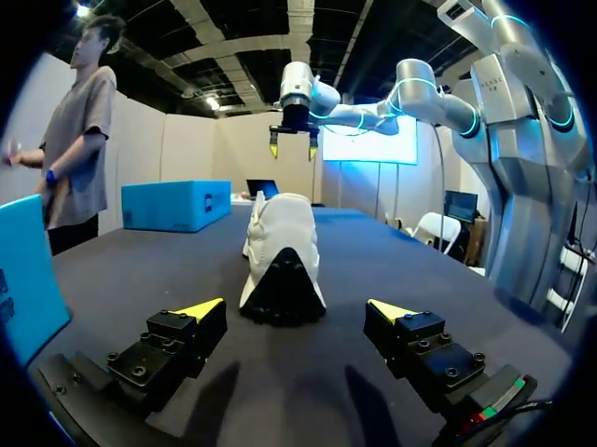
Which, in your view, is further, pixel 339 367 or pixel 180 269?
pixel 180 269

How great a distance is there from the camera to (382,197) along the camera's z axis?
7.230 feet

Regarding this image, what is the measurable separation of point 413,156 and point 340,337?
1.926 meters

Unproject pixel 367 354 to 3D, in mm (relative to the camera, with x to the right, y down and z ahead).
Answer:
(61, 109, 138)

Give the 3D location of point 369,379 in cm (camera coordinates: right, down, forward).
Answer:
(5.5, 11.5, 11.0)

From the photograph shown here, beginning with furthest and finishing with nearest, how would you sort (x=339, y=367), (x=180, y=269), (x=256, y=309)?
(x=180, y=269) → (x=256, y=309) → (x=339, y=367)

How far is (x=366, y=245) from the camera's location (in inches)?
18.01

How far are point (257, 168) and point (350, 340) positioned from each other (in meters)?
2.575

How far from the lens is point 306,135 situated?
2.296 meters

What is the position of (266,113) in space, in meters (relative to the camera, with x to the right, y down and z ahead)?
(-0.414, -1.550, 2.315)

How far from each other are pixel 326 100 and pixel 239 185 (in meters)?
2.243

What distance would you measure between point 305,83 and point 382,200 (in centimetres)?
200.8

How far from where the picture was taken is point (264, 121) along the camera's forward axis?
7.693ft

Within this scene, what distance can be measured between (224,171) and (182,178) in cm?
61.7

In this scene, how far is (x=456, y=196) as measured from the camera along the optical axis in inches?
73.48

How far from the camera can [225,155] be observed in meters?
2.544

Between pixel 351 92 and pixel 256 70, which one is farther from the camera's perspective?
pixel 351 92

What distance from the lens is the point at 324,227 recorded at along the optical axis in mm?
629

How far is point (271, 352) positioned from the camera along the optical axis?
0.464 ft

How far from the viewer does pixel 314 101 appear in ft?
1.797

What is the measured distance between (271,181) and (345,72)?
3.604 metres

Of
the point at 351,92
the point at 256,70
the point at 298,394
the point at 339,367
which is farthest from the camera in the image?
the point at 351,92
